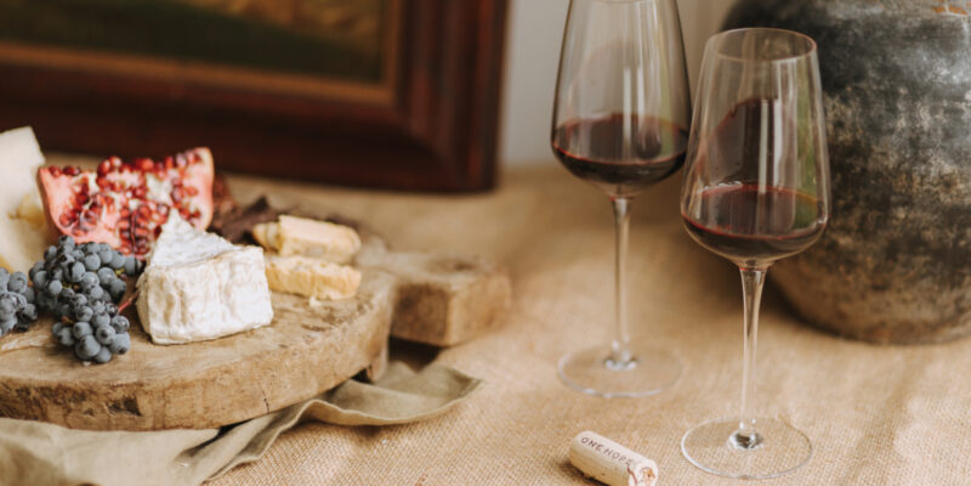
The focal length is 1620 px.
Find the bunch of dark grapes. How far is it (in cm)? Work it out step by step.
Position in the image: (85, 297)
Edge pixels: (67, 236), (106, 362)
Apparent size = sqrt((106 - 67)^2 + (362 - 236)^2) = 132 px
Real size ≈ 7.2 cm
Depth = focal length * real size / apparent size = 1620 * 7.2 / 132 = 88.4 cm
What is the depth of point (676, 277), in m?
1.08
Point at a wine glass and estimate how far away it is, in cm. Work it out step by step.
Position in the image: (754, 208)
Edge pixels: (747, 478), (761, 29)
Apparent size = sqrt((761 - 747)^2 + (478 - 29)^2) = 449 px
Real size ≈ 22.2 cm
Depth = focal length * real size / apparent size = 1620 * 22.2 / 449 = 80.1 cm
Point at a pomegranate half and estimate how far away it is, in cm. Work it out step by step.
Position in the image: (129, 198)
Edge pixels: (44, 208), (211, 188)
Apparent size = sqrt((211 - 44)^2 + (208 - 188)^2) = 168 px
Real size ≈ 9.8 cm
Depth = focal length * real size / apparent size = 1620 * 9.8 / 168 = 94.5 cm
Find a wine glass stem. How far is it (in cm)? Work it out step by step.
Position in the image: (749, 357)
Edge pixels: (744, 447), (754, 267)
Apparent size = sqrt((754 - 744)^2 + (447 - 267)^2) = 180 px
Real size ≈ 9.7 cm
Depth = focal length * real size / apparent size = 1620 * 9.7 / 180 = 87.3 cm
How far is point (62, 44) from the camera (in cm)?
122.2
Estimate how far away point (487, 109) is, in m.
1.17
